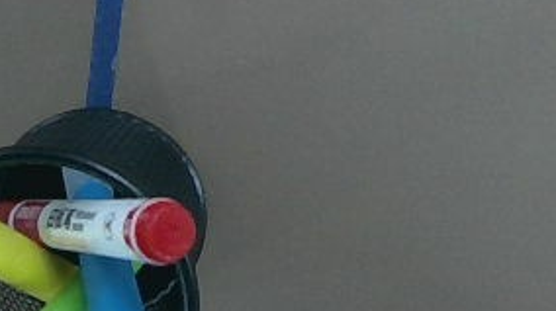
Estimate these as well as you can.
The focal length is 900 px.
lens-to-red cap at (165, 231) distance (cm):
21
